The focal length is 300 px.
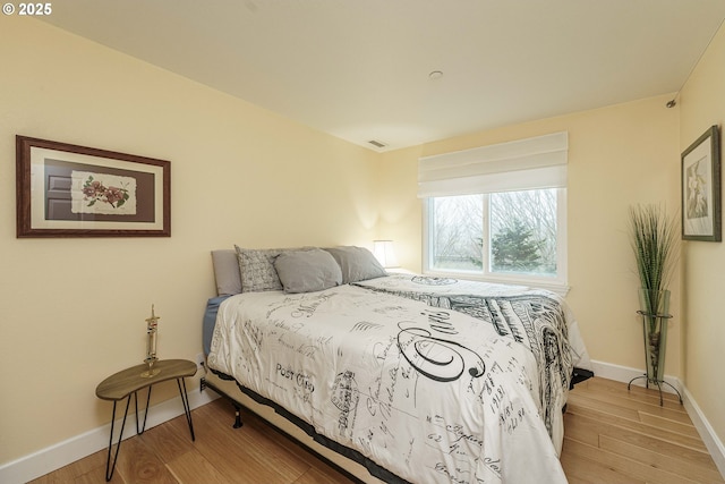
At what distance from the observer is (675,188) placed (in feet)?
7.91

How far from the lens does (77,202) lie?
1.74m

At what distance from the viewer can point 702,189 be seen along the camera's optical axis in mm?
1871

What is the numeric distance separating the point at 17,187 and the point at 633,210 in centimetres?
420

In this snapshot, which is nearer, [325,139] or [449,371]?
[449,371]

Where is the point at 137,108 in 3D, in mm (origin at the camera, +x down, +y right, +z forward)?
(-874, -1470, 1972)

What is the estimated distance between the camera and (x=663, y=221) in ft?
8.04

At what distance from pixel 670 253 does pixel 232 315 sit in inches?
133

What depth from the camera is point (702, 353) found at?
6.33 feet

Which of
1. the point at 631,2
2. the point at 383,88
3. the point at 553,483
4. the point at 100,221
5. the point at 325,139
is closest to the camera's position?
the point at 553,483

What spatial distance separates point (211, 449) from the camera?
5.81 feet

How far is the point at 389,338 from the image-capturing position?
1.31 m

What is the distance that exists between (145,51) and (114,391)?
200cm

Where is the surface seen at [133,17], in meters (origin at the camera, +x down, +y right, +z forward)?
(-1.19, -1.22, 1.60)

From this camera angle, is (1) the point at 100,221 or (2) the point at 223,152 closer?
(1) the point at 100,221

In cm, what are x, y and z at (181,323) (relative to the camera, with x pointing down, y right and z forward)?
(59, -130, 217)

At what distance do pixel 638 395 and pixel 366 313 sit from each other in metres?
2.40

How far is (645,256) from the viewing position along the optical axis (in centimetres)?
235

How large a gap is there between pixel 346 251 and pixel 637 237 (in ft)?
7.98

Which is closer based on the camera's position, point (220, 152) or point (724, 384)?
point (724, 384)

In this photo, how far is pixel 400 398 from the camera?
1.12 metres

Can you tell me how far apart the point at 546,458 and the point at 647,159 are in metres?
2.75

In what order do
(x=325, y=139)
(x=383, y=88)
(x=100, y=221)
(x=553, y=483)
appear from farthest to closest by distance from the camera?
(x=325, y=139) > (x=383, y=88) > (x=100, y=221) > (x=553, y=483)
